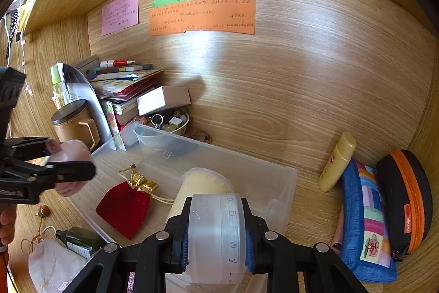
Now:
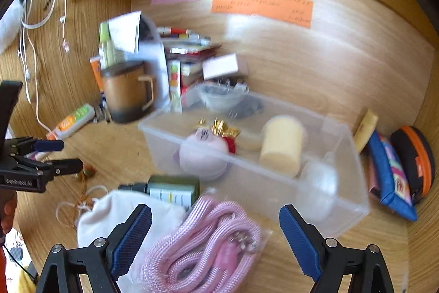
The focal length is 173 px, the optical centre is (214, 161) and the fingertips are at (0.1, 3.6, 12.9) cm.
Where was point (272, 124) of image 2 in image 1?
[187, 178]
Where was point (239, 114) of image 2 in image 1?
[174, 153]
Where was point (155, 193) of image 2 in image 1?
[69, 245]
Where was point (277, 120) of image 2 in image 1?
[192, 174]
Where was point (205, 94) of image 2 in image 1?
[138, 134]
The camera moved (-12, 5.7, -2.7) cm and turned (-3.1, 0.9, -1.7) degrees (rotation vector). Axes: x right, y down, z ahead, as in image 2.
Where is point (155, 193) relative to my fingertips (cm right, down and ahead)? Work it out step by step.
In image 1: (69, 245)
Lens distortion: too large to triangulate
Depth ≈ 16.3 cm
Right of the camera ≈ -5.9 cm
Down from the camera ≈ 3.2 cm
From the fingertips = (right, down, depth) - fingertips = (-5.9, 3.2, 16.3) - (0.1, 3.6, 12.9) = (-6.0, -0.4, 3.4) cm
Between the fingers? no
